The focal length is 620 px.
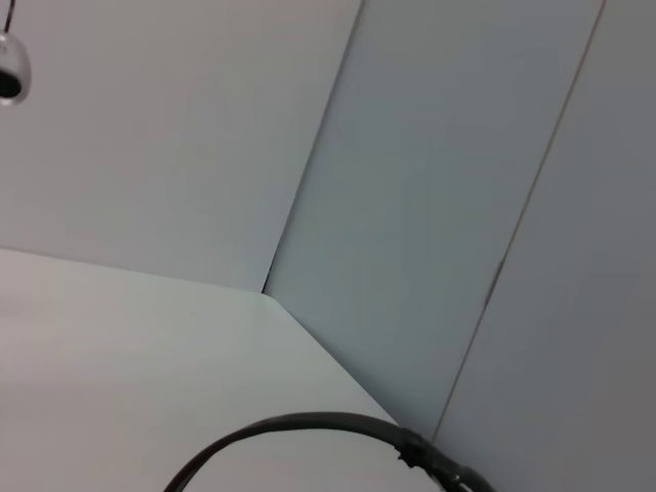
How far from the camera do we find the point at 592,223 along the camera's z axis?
20.94 inches

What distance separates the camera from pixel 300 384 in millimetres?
661

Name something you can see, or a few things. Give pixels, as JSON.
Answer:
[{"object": "handle", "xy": [308, 425]}]

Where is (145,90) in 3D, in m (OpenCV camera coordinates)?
(-0.230, -0.190, 0.758)

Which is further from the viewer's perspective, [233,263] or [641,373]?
[233,263]

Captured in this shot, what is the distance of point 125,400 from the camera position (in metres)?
0.511

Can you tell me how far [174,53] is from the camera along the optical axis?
0.759 meters

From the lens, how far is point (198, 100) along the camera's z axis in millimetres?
794

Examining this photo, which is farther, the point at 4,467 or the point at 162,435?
the point at 162,435

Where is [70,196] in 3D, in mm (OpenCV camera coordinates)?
(-322, -62, 762)

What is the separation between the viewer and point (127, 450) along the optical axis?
0.447 metres

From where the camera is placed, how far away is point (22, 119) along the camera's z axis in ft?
2.329

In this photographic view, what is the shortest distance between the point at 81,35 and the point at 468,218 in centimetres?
47.7

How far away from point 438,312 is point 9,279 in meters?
0.456

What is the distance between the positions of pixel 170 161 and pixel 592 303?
53.6 centimetres

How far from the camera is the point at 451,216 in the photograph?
0.666 m

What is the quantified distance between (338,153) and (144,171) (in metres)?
0.256

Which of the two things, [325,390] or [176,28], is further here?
[176,28]
